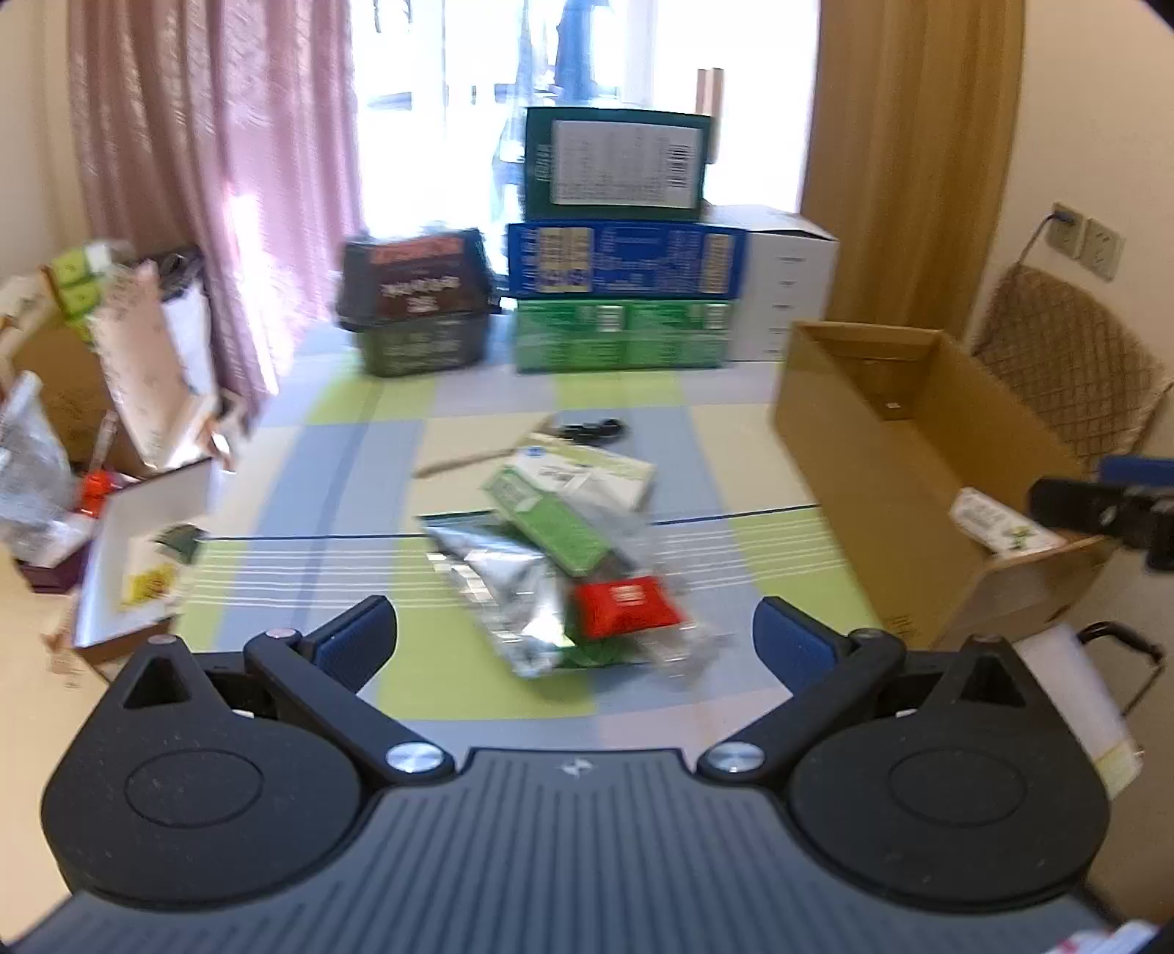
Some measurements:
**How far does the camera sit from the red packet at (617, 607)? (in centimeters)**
Approximately 34.0 centimeters

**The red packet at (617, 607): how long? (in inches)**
Approximately 2.3 inches

